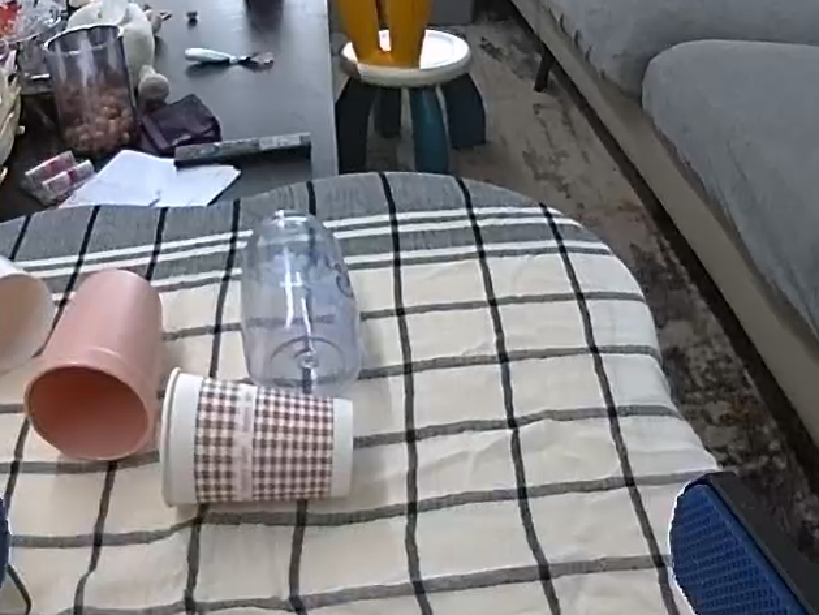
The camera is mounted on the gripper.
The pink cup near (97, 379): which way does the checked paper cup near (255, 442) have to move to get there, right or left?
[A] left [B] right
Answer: A
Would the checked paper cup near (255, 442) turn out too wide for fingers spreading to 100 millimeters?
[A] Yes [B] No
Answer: B
